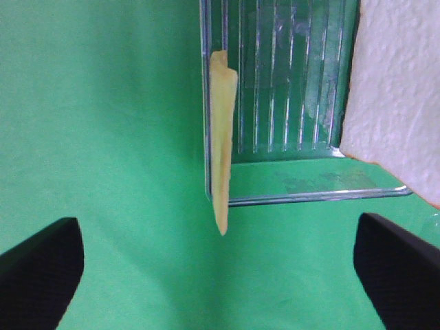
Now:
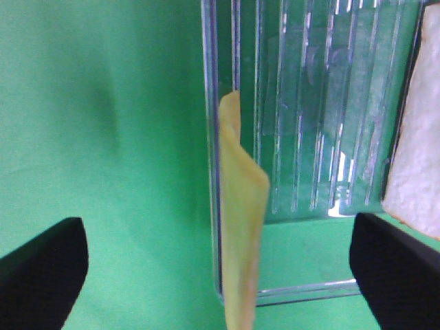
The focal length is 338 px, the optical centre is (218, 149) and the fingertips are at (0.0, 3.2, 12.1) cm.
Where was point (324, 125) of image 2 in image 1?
[292, 81]
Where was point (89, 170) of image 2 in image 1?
[113, 111]
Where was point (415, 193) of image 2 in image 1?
[360, 132]
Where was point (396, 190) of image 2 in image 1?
[348, 133]
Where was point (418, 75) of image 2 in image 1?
[359, 42]
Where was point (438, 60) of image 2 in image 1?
[370, 29]
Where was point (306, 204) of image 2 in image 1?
[280, 146]
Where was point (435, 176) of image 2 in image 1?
[372, 115]
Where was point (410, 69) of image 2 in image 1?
[354, 39]
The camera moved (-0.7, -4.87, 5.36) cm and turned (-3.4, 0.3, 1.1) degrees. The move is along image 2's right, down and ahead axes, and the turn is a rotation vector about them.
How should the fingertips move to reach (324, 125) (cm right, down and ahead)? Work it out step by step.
In image 1: (292, 81)
Lens distortion: small
With the camera's turn undone = (292, 81) rotated by (3.4, -0.3, -1.1) degrees = (290, 59)
Shift in y = 59 − 125 = -66 px
Pixels from centre = 59 − 149 = -90 px
Depth = (focal length × move down − pixels from centre × move ahead) / shift = (338 × (-4.87) − (-90) × 5.36) / (-66) = (-1646.06 − (-482.4)) / (-66) = -1163.66 / (-66) = 17.6 cm
Right of the camera = (x − centre x) × depth / focal length = (324 − 218) × 17.6 / 338 = 5.5 cm
Down from the camera = (y − centre y) × depth / focal length = (125 − 149) × 17.6 / 338 = -1.2 cm
From the fingertips = (right, down, depth) − fingertips = (5.5, -1.2, 17.6) − (0.0, 3.2, 12.1) = (5.5, -4.4, 5.5) cm
Between the fingers? no
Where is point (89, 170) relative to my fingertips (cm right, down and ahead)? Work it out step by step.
In image 1: (113, 111)
Lens distortion: small
With the camera's turn undone = (113, 111) rotated by (3.4, -0.3, -1.1) degrees = (109, 93)
Shift in y = 93 − 170 = -77 px
Pixels from centre = 93 − 149 = -56 px
Depth = (focal length × move down − pixels from centre × move ahead) / shift = (338 × (-4.87) − (-56) × 5.36) / (-77) = (-1646.06 − (-300.16)) / (-77) = -1345.9 / (-77) = 17.5 cm
Right of the camera = (x − centre x) × depth / focal length = (89 − 218) × 17.5 / 338 = -6.7 cm
Down from the camera = (y − centre y) × depth / focal length = (170 − 149) × 17.5 / 338 = 1.1 cm
From the fingertips = (right, down, depth) − fingertips = (-6.7, 1.1, 17.5) − (0.0, 3.2, 12.1) = (-6.7, -2.1, 5.4) cm
Between the fingers? no
